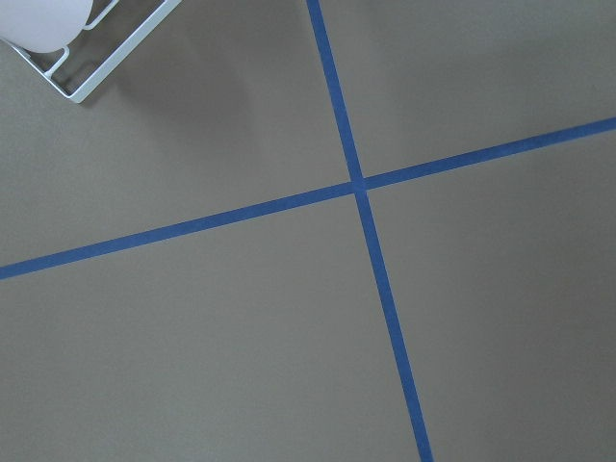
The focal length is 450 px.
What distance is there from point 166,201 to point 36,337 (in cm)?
15.0

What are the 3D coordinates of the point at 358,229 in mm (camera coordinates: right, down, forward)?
(40, -3, 356)

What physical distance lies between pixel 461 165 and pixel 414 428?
0.21 meters

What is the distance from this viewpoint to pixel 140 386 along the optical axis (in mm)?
355

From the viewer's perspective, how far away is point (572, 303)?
354 millimetres

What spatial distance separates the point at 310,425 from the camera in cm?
35.4

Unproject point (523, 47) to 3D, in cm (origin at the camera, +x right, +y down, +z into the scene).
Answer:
(17.1, -14.9, 35.7)

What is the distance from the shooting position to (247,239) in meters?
0.36

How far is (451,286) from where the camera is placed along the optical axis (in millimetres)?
355

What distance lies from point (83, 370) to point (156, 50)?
0.858 ft

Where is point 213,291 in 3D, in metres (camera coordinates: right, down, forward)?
(-0.076, 0.046, 0.356)

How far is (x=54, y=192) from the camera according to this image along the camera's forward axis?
1.172 ft

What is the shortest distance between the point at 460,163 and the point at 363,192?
81 mm

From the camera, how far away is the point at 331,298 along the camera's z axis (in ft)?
1.17

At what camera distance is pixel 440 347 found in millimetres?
355

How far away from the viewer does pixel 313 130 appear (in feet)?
1.17

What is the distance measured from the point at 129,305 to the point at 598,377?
1.236ft

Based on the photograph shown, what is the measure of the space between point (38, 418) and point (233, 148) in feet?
0.87
